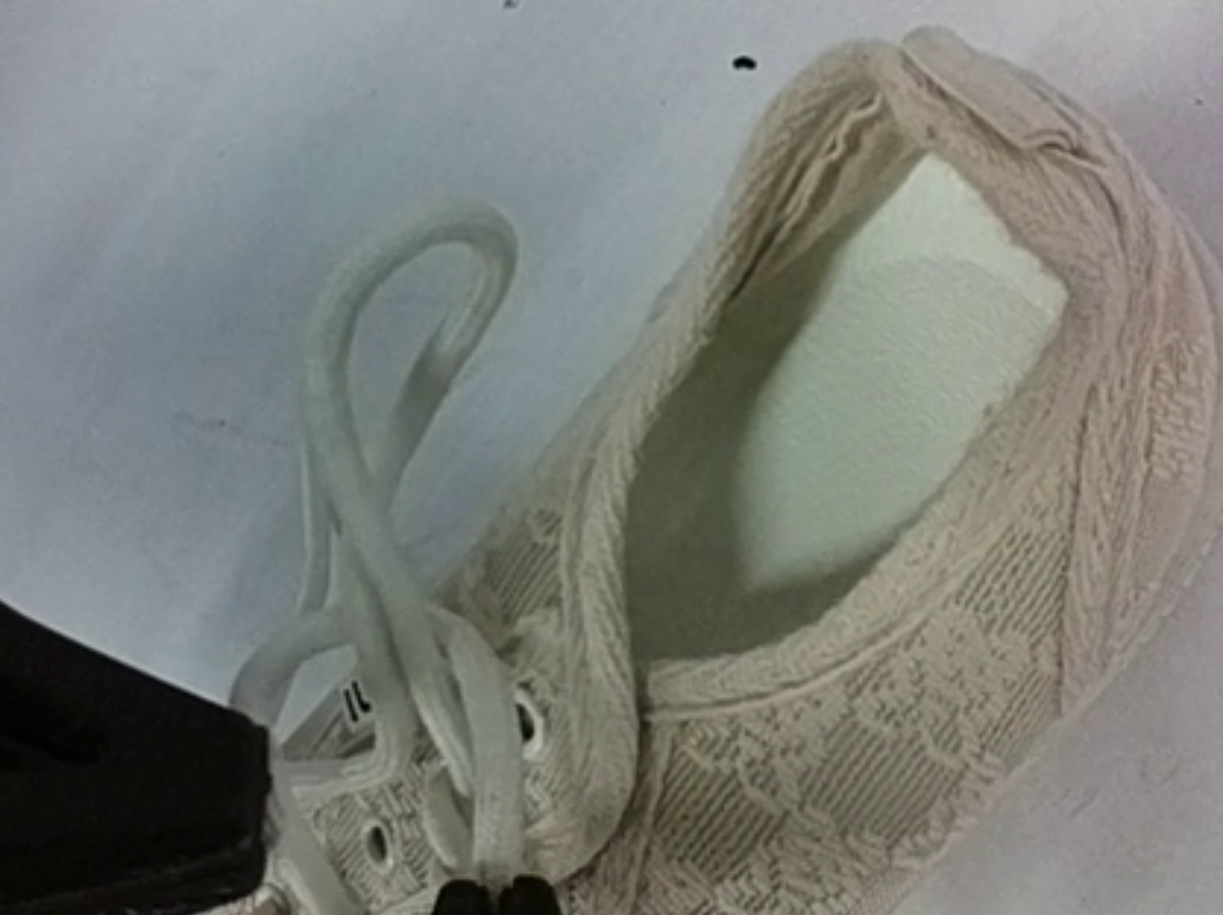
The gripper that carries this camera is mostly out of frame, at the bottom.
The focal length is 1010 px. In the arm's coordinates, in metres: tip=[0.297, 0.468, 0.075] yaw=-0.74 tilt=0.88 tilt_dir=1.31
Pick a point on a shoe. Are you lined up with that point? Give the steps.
Shoe: at (895, 476)
Going straight down, the gripper lands at: (581, 884)
Error right in the image ≈ 0.031 m
Error up in the image ≈ 0.054 m
Image right, in the arm's axes = (cos(yaw), sin(yaw)) = (cos(-0.74), sin(-0.74)) = (0.738, -0.674)
Image up, in the arm's axes = (-sin(yaw), cos(yaw)) = (0.674, 0.738)
Move = error right * image right + error up * image up = 0.031 * (0.738, -0.674) + 0.054 * (0.674, 0.738) = (0.059, 0.019) m
New position = tip + move = (0.297, 0.468) + (0.059, 0.019) = (0.356, 0.487) m
Length of the move = sqrt(0.059^2 + 0.019^2) = 0.062 m
Lined up (within 0.02 m)? 0.062 >= 0.02, so no
